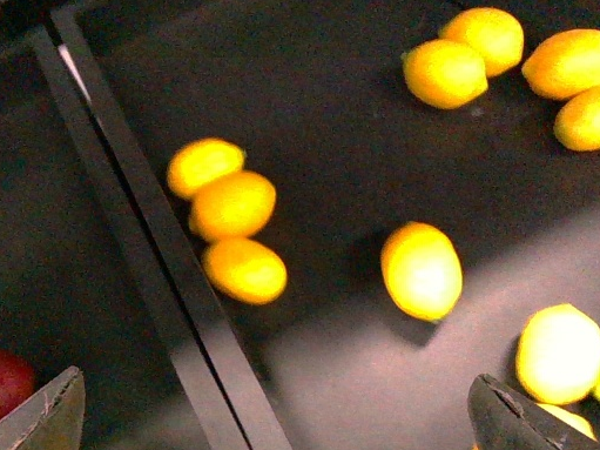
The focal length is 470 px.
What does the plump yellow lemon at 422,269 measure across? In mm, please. Roughly 66 mm.
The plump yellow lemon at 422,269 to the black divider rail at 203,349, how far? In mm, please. Roughly 194 mm.
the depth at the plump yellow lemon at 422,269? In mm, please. Roughly 388 mm.
